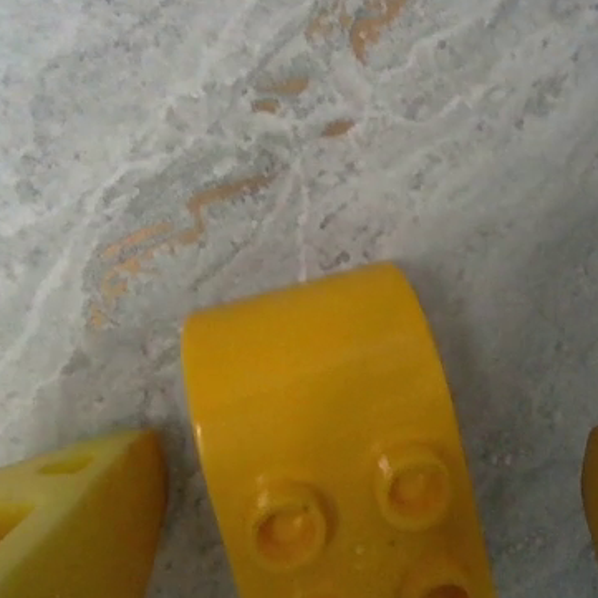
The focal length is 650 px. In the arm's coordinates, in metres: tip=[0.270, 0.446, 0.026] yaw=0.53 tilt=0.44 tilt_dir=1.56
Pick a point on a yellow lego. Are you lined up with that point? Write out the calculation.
Yellow lego: pixel (320, 398)
Where the gripper would land: (375, 461)
Gap right in the image ≈ -0.009 m
Gap up in the image ≈ 0.016 m
Image right, in the arm's axes = (cos(yaw), sin(yaw)) = (cos(0.53), sin(0.53)) = (0.863, 0.506)
Image up, in the arm's axes = (-sin(yaw), cos(yaw)) = (-0.506, 0.863)
Move = gap right · image right + gap up · image up = -0.009 · (0.863, 0.506) + 0.016 · (-0.506, 0.863) = (-0.016, 0.009) m
New position = tip + move = (0.270, 0.446) + (-0.016, 0.009) = (0.254, 0.455) m
Distance to move = √((-0.016)² + 0.009²) = 0.018 m
Lined up (within 0.02 m)? 0.018 < 0.02, so yes
